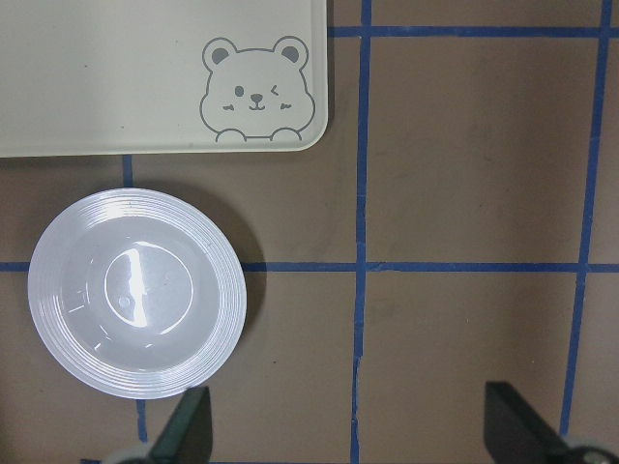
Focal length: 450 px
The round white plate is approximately 8.9 inches in width.
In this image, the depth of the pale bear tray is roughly 17.6 inches.
